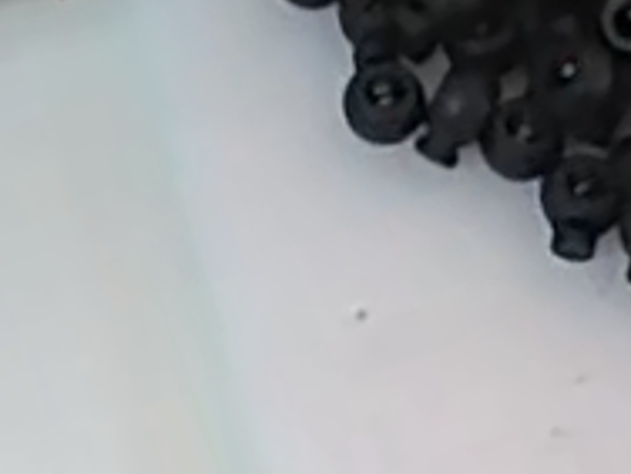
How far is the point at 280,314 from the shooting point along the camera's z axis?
1.318 ft

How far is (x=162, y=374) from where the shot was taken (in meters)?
0.399

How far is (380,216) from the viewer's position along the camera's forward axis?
408 mm

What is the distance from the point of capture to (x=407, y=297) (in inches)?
15.77

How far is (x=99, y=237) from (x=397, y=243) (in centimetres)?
6.5

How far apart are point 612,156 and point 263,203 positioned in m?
0.076

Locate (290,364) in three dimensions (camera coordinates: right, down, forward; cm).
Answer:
(-0.5, 2.7, 39.7)

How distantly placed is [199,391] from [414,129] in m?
0.074

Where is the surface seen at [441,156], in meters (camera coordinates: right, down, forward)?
(0.027, -0.017, 0.411)

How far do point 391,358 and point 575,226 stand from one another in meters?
0.048

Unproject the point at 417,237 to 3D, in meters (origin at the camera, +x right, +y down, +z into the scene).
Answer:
(0.022, 0.000, 0.406)

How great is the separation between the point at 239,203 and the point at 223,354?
3.4 centimetres

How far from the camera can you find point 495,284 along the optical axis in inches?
15.74

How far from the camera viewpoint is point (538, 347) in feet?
1.293

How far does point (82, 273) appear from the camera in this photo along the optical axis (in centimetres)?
41.0

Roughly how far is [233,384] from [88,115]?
0.071 metres

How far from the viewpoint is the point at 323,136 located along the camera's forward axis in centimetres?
41.6

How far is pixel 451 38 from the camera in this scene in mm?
413
